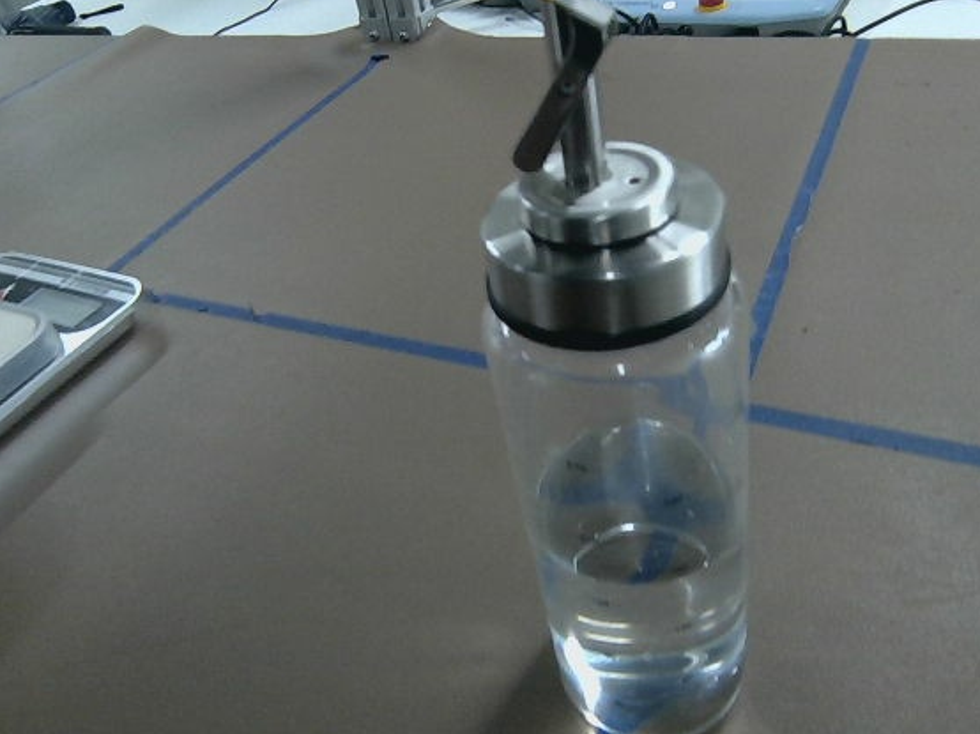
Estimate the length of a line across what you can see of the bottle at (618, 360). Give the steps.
Physical size: about 5.7 cm
Endpoints: (489, 363), (746, 359)
Size in the image = sqrt((746 - 489)^2 + (363 - 359)^2) = 257 px
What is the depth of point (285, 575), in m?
0.312
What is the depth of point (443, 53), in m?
0.726
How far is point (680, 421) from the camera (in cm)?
16.8
